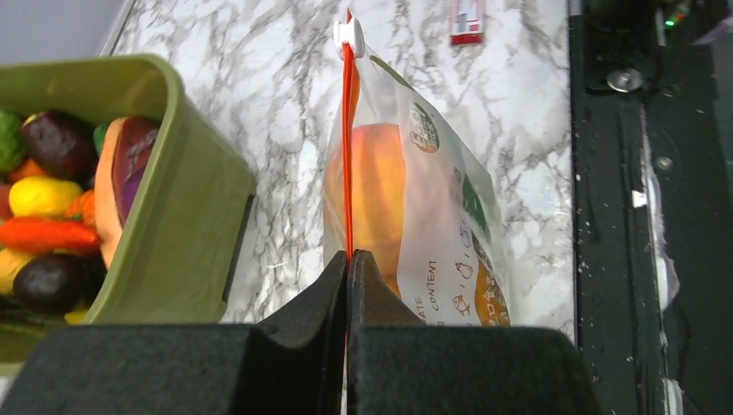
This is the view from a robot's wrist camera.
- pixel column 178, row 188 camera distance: 317 mm.
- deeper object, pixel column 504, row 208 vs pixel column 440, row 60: Pixel column 440, row 60.
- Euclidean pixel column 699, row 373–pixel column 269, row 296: 387 mm.
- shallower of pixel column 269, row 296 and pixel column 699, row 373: Pixel column 699, row 373.
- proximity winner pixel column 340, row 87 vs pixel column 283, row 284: Pixel column 283, row 284.
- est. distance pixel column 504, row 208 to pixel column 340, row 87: 257 mm.
